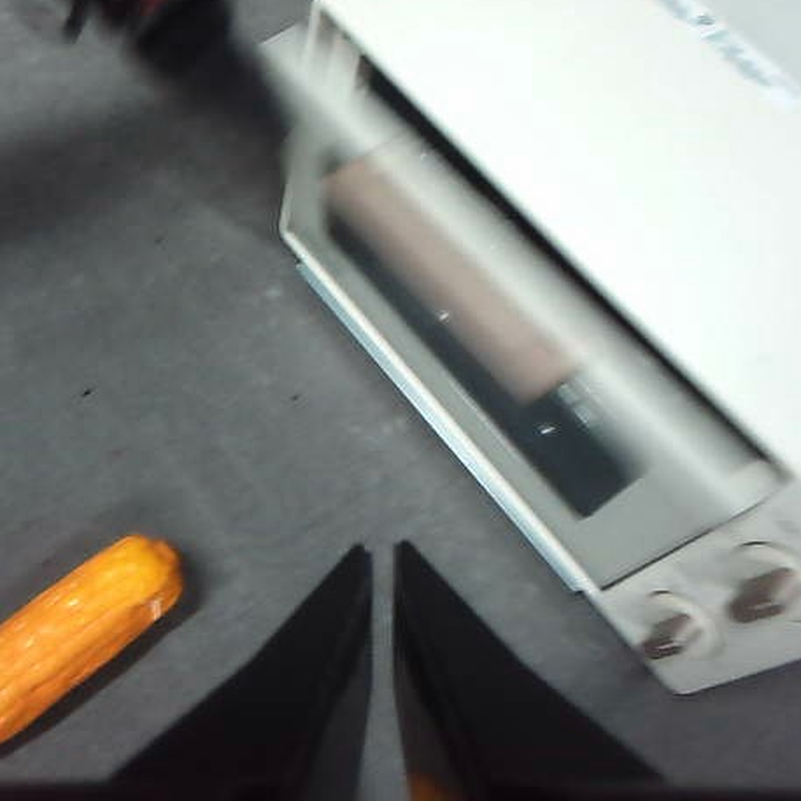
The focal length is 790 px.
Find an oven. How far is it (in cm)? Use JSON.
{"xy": [593, 155], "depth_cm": 35.5}
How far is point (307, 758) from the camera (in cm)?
7.0
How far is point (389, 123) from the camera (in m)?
0.398
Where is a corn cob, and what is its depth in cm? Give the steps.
Position in the image: (41, 649)
Opposite edges: (10, 617), (70, 693)
Span in pixels = √((70 - 10)² + (693 - 617)²) = 97 px
True span ≈ 4.3 cm
Depth = focal length × true span / span in pixels = 790 × 4.3 / 97 = 35.0 cm
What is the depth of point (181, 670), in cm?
39.6
